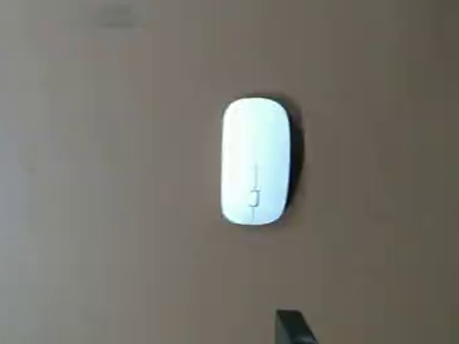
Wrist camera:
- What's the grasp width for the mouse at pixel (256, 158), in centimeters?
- Something like 6.0 cm.
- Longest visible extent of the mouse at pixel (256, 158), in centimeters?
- I make the mouse at pixel (256, 158) about 11.1 cm.
